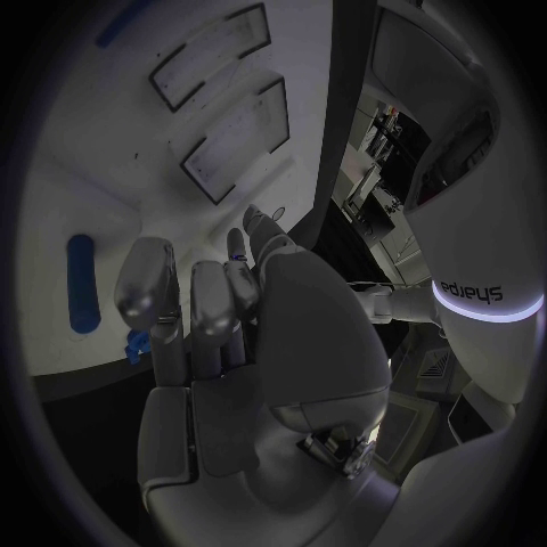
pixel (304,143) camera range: 137 mm
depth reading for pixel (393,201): 2302 mm
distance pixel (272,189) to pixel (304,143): 54 mm
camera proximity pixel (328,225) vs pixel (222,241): Pixel (222,241)
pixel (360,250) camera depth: 1191 mm
